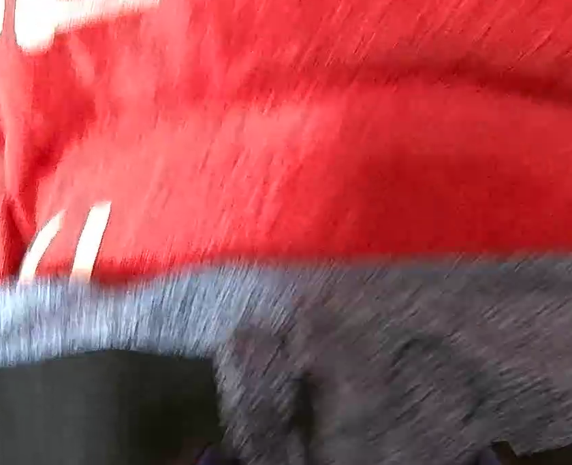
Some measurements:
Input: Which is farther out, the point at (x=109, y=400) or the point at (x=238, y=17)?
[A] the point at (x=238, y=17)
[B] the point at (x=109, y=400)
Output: [A] the point at (x=238, y=17)
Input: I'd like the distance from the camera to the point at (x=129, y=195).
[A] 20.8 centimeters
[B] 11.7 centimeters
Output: [A] 20.8 centimeters
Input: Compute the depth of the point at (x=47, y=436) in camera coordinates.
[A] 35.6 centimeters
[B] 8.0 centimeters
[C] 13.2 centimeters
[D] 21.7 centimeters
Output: [C] 13.2 centimeters
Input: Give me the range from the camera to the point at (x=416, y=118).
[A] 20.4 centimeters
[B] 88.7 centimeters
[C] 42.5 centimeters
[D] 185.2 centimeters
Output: [A] 20.4 centimeters
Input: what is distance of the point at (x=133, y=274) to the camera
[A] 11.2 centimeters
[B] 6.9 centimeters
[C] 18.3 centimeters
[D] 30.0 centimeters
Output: [C] 18.3 centimeters
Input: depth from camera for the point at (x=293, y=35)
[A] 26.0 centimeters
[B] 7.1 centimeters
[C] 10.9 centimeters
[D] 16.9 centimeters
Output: [D] 16.9 centimeters
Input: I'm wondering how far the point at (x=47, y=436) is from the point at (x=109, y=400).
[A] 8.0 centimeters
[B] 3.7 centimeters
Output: [B] 3.7 centimeters
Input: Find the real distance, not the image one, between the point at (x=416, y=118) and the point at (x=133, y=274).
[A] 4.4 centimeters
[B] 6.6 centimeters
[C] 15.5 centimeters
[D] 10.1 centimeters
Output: [C] 15.5 centimeters
